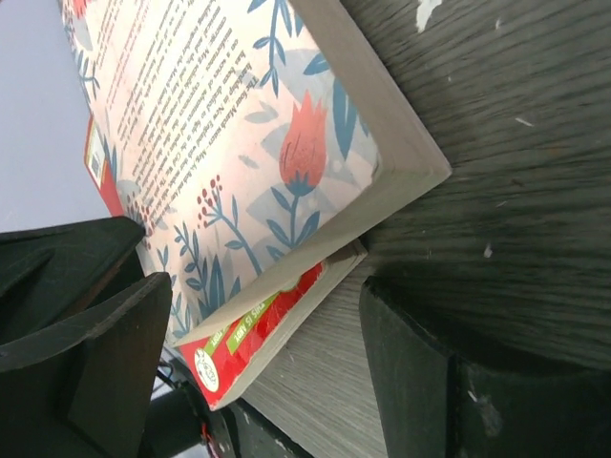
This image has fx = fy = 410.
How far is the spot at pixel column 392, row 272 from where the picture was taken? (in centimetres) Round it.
Roughly 14cm.
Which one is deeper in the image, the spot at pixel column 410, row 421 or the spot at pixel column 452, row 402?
The spot at pixel column 410, row 421.
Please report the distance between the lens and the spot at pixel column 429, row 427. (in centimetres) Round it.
Roughly 9cm.
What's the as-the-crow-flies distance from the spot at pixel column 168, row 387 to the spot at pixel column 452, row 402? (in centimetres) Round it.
Roughly 48cm.
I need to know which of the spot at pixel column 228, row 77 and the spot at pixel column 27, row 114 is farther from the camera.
The spot at pixel column 27, row 114.
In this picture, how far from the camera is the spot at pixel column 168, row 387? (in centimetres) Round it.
Roughly 48cm.
